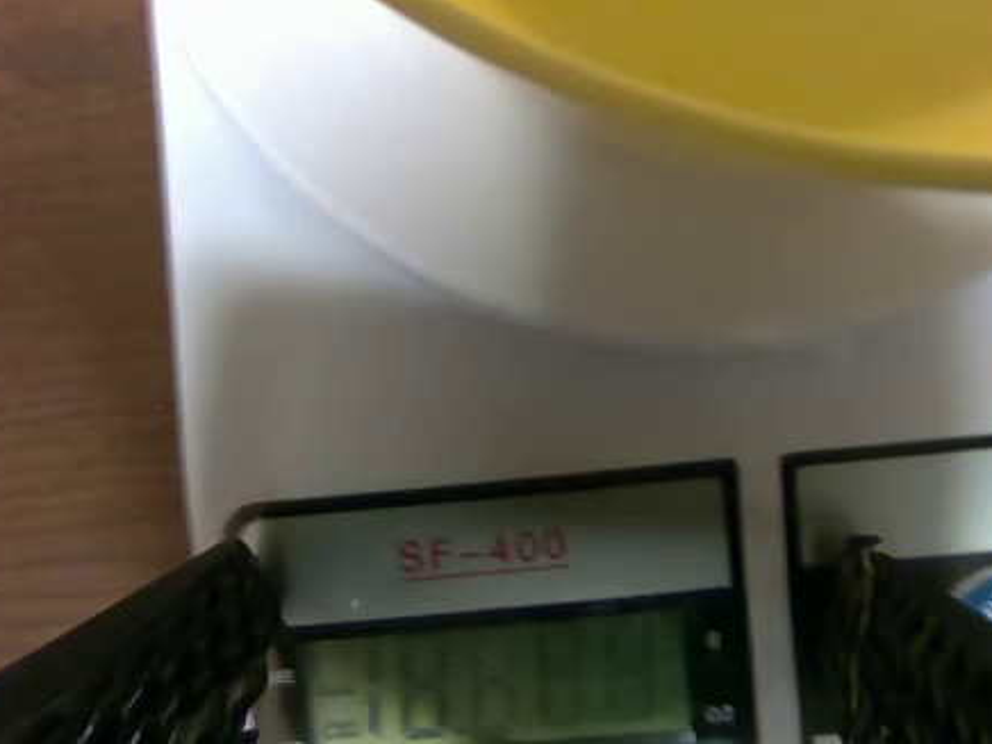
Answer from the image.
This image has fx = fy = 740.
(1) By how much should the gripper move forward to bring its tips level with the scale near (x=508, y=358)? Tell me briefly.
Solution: Roughly 0.014 m ahead of the tips.
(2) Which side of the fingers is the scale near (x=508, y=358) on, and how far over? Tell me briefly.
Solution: 0.005 m left.
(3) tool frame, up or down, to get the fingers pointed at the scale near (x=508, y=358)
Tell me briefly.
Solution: Go up.
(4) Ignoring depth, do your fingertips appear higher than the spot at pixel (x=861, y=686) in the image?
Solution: Yes.
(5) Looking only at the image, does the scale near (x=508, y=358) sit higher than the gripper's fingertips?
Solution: Yes.
